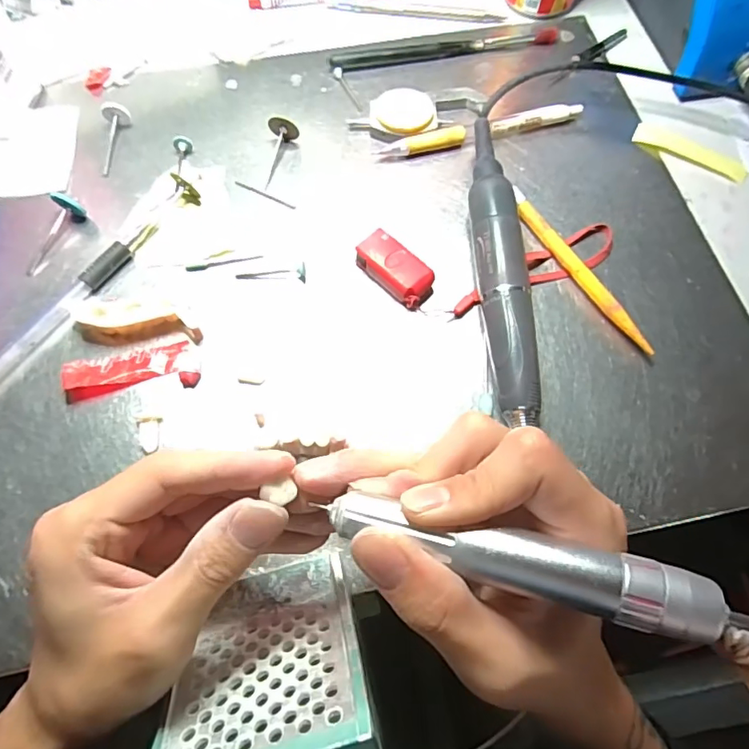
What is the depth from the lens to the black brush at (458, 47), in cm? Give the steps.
Edge pixels: (328, 63), (559, 31)
Real size across the line of sight ≈ 16.9 cm
Size in pixels = √((559 − 328)² + (63 − 31)²) = 233 px
Focal length ≈ 510 px
Depth = focal length × real size / size in pixels = 510 × 16.9 / 233 = 37.0 cm
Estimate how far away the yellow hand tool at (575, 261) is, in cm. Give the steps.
Edge pixels: (515, 199), (652, 355)
Real size across the line of sight ≈ 11.9 cm
Size in pixels = √((652 − 515)² + (355 − 199)²) = 208 px
Depth = focal length × real size / size in pixels = 510 × 11.9 / 208 = 29.2 cm
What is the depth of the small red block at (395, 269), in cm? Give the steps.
Edge pixels: (361, 241), (427, 298)
Real size across the line of sight ≈ 4.9 cm
Size in pixels = √((427 − 361)² + (298 − 241)²) = 87 px
Depth = focal length × real size / size in pixels = 510 × 4.9 / 87 = 28.7 cm
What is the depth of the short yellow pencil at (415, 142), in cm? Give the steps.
Edge pixels: (375, 153), (466, 134)
Real size across the line of sight ≈ 6.1 cm
Size in pixels = √((466 − 375)² + (153 − 134)²) = 93 px
Depth = focal length × real size / size in pixels = 510 × 6.1 / 93 = 33.5 cm
